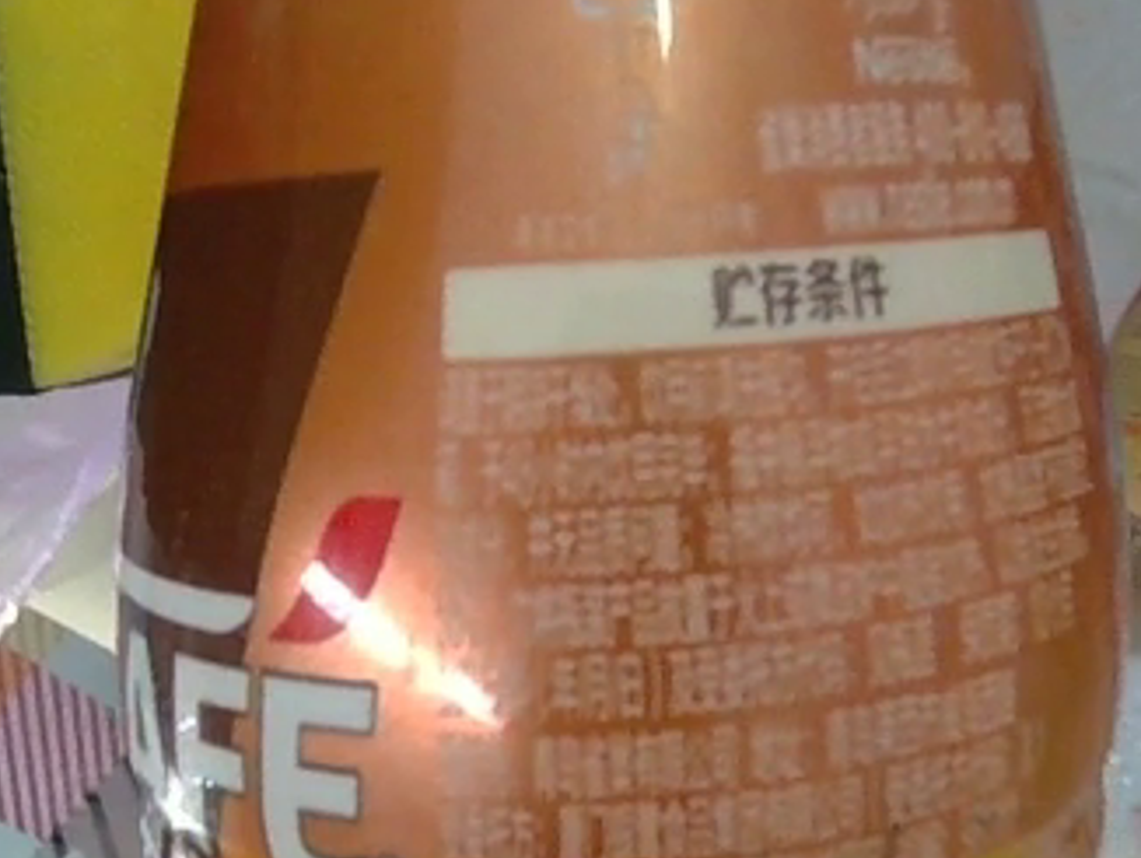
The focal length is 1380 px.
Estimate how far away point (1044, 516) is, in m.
0.061
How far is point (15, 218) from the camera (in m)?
0.127
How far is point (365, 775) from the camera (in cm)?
5.6
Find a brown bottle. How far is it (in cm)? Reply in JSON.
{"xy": [621, 635], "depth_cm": 5.4}
